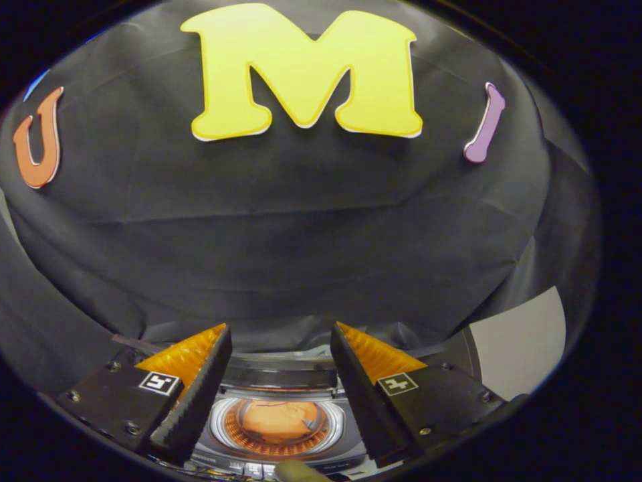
Is point (219,300) or is point (170,122) the farther one from the camera? point (219,300)
Can you estimate how far point (219,300) is from the black cloth wall @ (267,254), in cm? Roughly is fine. Number only. 28
does point (416,248) sit closer to the lens than the black cloth wall @ (267,254) does
Yes or no? no
Order point (290,128) and point (438,217) by distance to the camera: which is closest? point (290,128)
What distance separates point (339,345) from the camera, in cm? Roughly is fine. Number only. 13
I'm wondering how far point (359,164) is from point (290,128). Use cm. Roughly is fine. Number only. 14
